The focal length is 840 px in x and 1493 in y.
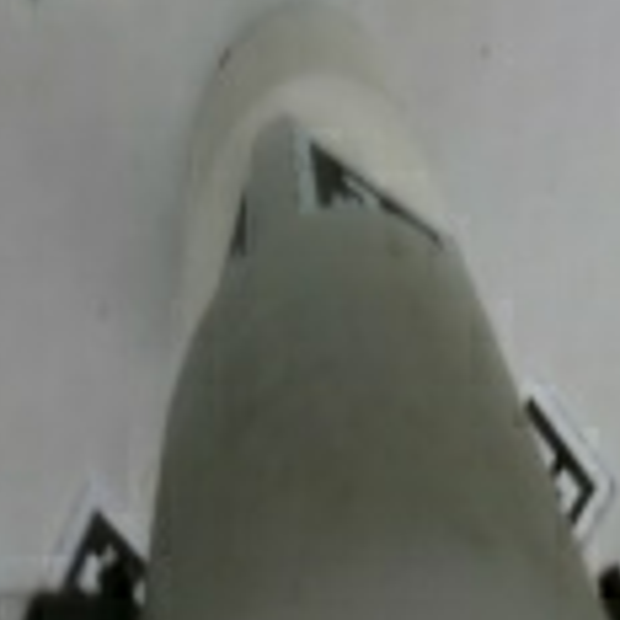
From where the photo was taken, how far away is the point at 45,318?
0.157 meters

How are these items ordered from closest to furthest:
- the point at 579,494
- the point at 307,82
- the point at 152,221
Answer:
the point at 307,82, the point at 152,221, the point at 579,494

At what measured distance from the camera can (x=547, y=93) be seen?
15.7 centimetres

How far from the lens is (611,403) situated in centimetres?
17.3

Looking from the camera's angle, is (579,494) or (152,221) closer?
(152,221)

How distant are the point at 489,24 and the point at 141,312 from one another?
71 mm

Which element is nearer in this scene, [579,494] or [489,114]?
[489,114]

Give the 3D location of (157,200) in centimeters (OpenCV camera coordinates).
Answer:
(-2.8, -1.1, 15.4)

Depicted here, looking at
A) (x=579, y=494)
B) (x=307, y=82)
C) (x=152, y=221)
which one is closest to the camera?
(x=307, y=82)

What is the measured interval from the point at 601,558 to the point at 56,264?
11.7 cm

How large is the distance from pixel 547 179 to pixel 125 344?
8.2 centimetres

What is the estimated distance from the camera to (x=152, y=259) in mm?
157

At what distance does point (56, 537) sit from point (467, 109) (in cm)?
9.3

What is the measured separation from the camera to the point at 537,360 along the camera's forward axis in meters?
0.170

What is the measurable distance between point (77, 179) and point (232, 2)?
0.033 metres

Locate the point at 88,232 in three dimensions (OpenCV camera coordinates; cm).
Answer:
(-4.1, -0.8, 15.5)

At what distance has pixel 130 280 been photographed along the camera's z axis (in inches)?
6.20

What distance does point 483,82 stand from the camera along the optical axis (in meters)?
0.156

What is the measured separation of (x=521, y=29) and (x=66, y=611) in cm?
10.5

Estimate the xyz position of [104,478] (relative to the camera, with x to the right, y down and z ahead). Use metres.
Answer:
(-0.040, 0.018, 0.167)

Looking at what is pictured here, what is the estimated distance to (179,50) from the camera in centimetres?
14.8

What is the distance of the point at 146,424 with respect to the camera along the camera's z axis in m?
0.165

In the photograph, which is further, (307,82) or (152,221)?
(152,221)
